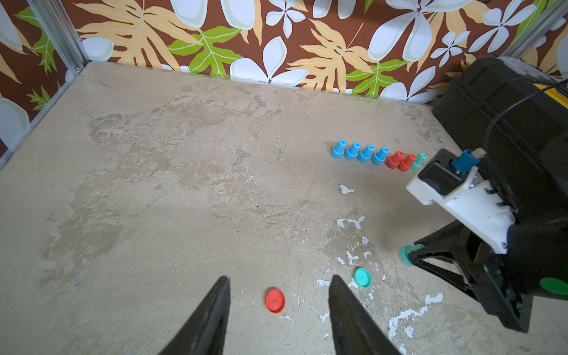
- Report the distance the red cap at pixel (275, 298) lies ahead of the fingertips along the gripper's heading. I need it in centimeters.
- Approx. 10.9 cm
- how much to move the arm left or right and up or down so it lines up with the red cap at pixel (275, 298)
I need it in centimeters.
- Left 0.9 cm / down 17.7 cm
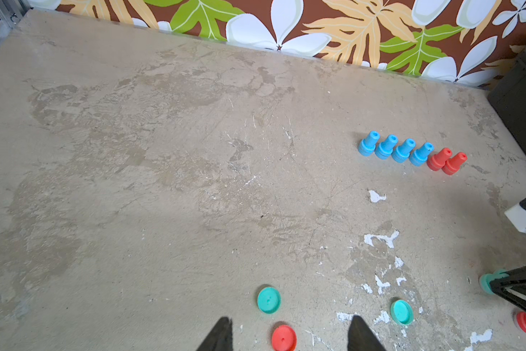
- Report the distance the round teal plastic cap at pixel (268, 298) lies ahead of the fingertips along the gripper's heading. I need it in centimeters.
- Approx. 13.0 cm
- how much to move the arm left or right and up or down so it lines up with the round red plastic cap at pixel (285, 334)
I need it in centimeters.
- Left 0.8 cm / down 15.4 cm
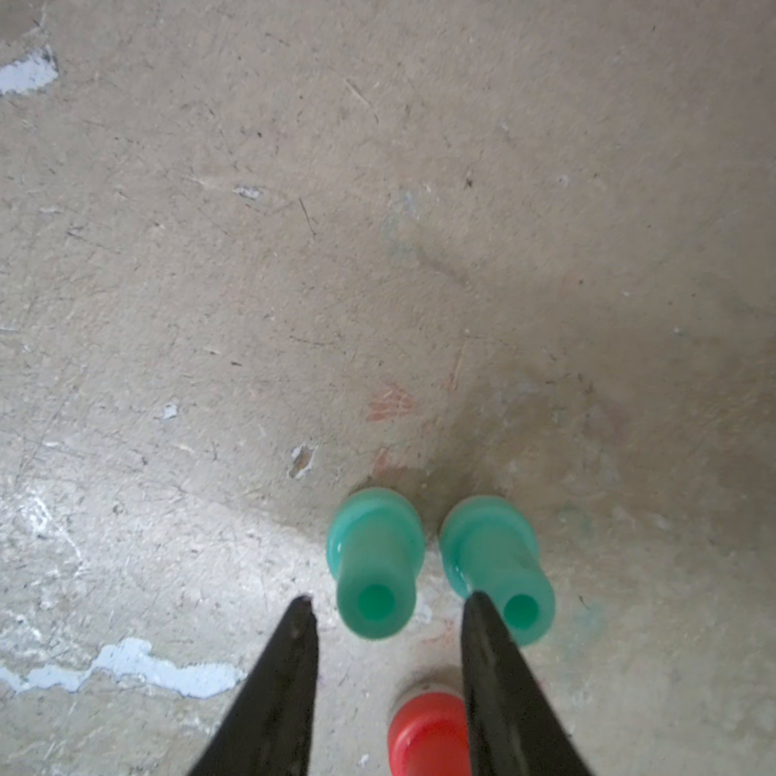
- Report the distance the red cap at pixel (430, 720) lies ahead of the fingertips along the gripper's heading. I need it in centimeters.
- Approx. 1.4 cm
- how much to move the arm left or right and up or down so it lines up with the red cap at pixel (430, 720)
I need it in centimeters.
- Right 1.1 cm / down 5.7 cm
